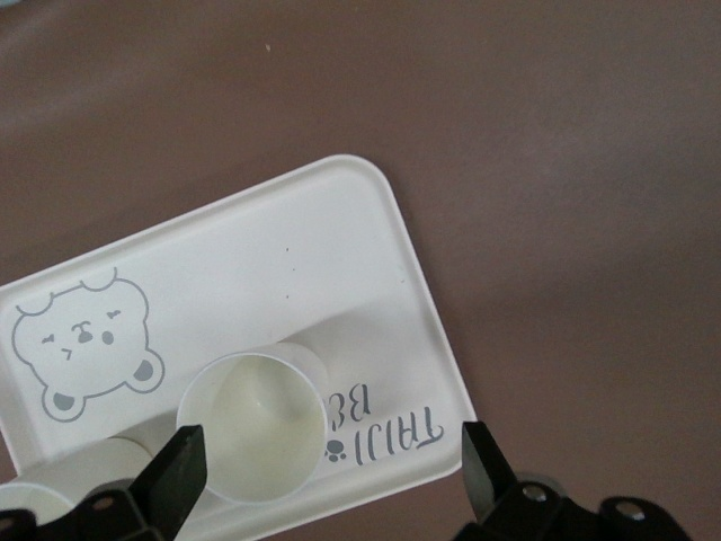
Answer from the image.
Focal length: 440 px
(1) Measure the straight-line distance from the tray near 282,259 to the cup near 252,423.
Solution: about 10.8 centimetres
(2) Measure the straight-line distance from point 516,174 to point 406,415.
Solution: about 17.7 centimetres
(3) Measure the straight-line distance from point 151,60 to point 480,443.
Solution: about 31.7 centimetres
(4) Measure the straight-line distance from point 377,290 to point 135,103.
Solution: about 21.2 centimetres
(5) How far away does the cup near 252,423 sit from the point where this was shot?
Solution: about 28.2 centimetres
